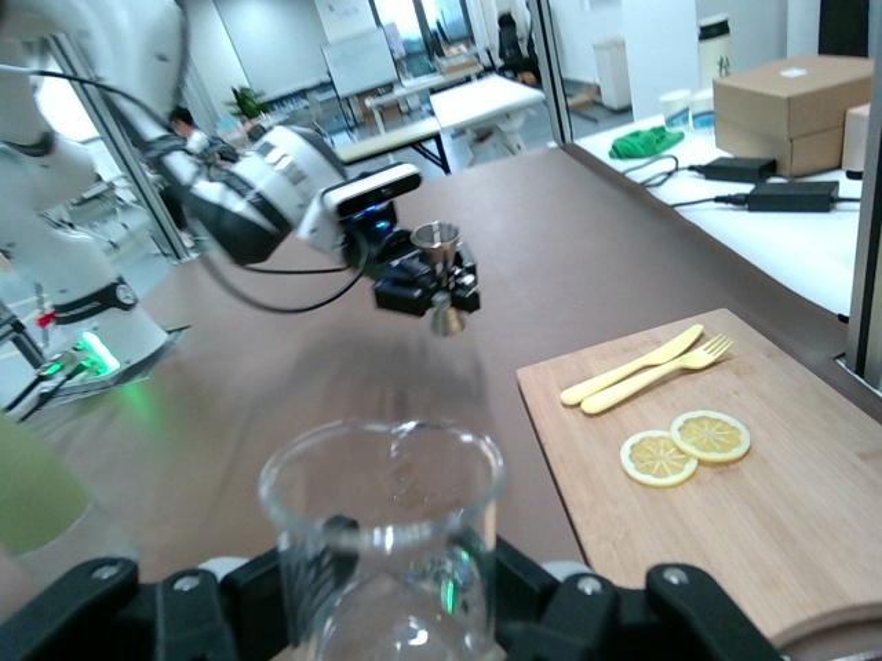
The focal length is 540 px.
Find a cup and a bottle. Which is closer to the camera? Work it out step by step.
Cup: pixel (381, 508), depth ≈ 15.3 cm
Bottle: pixel (57, 529), depth ≈ 45.1 cm
Compare the depths: 15.3 < 45.1
Answer: cup
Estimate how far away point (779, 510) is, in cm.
35.7
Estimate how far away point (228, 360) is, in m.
0.868
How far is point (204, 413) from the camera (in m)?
0.739
